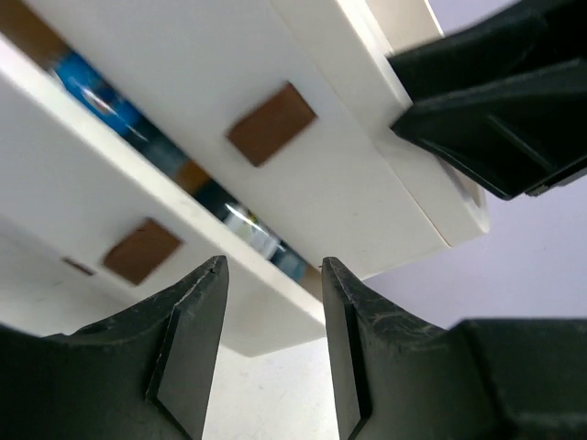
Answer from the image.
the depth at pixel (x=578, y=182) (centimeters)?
53.7 centimeters

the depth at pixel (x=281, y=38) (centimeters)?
14.1 centimeters

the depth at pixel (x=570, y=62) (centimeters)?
13.8 centimeters

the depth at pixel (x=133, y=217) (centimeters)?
16.1 centimeters

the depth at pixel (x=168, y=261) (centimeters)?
18.1 centimeters

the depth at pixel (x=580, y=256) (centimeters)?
55.7 centimeters

